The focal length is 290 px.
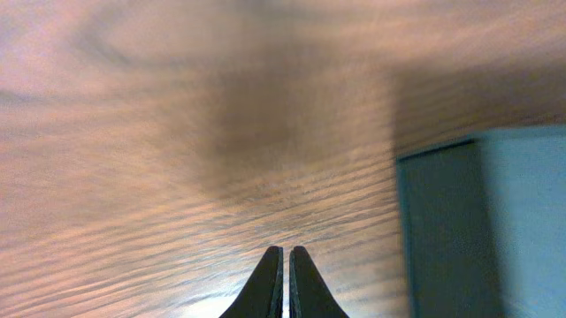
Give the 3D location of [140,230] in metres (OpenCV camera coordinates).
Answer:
(-0.090, 0.044, 0.178)

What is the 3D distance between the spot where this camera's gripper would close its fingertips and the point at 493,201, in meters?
0.083

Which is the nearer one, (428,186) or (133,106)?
(428,186)

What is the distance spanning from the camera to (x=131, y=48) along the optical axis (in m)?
0.193

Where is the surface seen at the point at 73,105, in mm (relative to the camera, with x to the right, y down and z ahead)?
(-138, -35, 186)

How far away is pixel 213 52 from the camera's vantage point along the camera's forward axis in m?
0.196

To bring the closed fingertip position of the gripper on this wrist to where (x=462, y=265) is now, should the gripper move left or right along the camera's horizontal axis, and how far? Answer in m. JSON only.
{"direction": "right", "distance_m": 0.079}

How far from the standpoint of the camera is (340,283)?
0.180 m

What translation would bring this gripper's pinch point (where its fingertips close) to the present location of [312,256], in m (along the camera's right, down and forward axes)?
(0.018, 0.028, 0.086)

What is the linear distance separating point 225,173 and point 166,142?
4.4 cm

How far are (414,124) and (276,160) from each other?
0.098m

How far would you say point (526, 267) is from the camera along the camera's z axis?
10.5 centimetres

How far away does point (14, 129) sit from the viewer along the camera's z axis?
0.598 ft

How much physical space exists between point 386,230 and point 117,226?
17.1 centimetres

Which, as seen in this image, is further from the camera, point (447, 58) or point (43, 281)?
point (447, 58)

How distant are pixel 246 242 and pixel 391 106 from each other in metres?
0.133

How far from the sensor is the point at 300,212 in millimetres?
185

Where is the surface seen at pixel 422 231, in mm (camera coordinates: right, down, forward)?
(77, 41, 162)

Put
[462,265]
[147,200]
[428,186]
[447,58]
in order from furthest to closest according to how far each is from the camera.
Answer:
1. [447,58]
2. [147,200]
3. [428,186]
4. [462,265]

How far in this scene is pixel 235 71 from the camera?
19.5 cm

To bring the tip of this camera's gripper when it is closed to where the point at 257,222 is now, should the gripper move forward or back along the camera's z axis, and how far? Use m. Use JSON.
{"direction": "forward", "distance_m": 0.087}

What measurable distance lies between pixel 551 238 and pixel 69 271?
0.244m

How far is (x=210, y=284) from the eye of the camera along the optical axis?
0.578ft

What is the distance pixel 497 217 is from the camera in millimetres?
107

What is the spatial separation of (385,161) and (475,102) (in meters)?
0.079

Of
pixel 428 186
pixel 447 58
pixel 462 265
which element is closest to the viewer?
pixel 462 265

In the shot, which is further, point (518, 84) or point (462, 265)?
point (518, 84)
